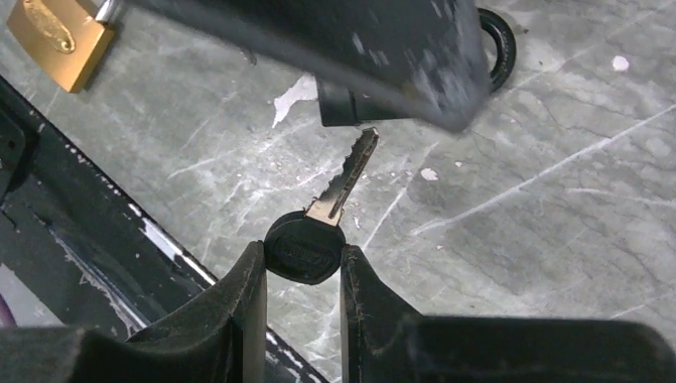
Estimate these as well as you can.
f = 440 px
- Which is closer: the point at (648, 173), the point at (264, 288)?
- The point at (264, 288).
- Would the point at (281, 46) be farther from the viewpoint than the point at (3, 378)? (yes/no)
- Yes.
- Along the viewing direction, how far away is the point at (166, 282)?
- 11.2 in.
